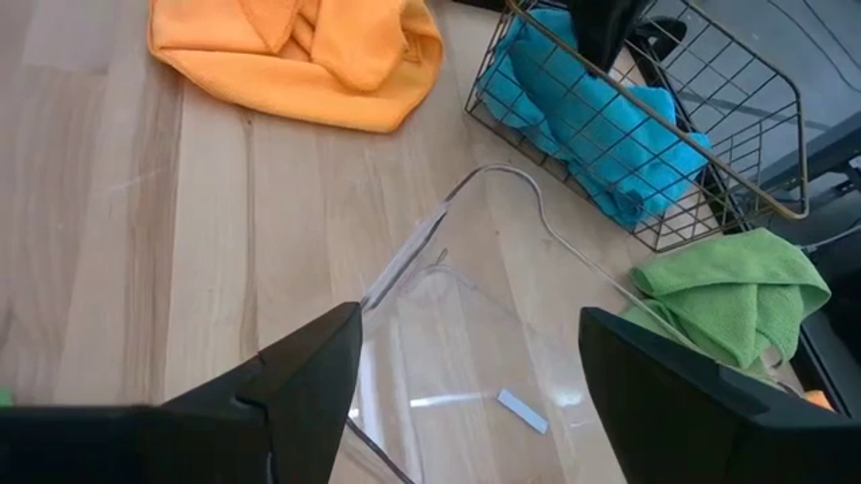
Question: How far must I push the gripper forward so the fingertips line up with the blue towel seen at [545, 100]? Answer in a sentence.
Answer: The forward distance from the fingertips along the tool axis to the blue towel seen at [545, 100] is 29.9cm.

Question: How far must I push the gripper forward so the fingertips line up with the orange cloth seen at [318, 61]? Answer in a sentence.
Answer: The forward distance from the fingertips along the tool axis to the orange cloth seen at [318, 61] is 28.4cm.

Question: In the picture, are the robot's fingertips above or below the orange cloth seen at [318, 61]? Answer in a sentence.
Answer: In the picture, the robot's fingertips are below the orange cloth seen at [318, 61].

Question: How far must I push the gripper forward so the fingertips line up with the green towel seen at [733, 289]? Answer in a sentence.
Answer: The forward distance from the fingertips along the tool axis to the green towel seen at [733, 289] is 22.7cm.

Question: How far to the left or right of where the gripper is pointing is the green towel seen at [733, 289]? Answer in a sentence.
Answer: The lateral move that lines the hand up with the green towel seen at [733, 289] is 23.9cm right.

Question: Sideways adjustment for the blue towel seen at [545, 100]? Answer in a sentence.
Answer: To line the gripper up with the blue towel seen at [545, 100], it needs to move 8.7cm right.

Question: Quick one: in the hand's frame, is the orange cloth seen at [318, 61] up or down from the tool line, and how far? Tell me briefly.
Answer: The gripper should go 7.1cm up.

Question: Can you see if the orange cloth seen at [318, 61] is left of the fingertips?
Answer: yes

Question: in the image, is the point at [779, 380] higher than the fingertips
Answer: No.

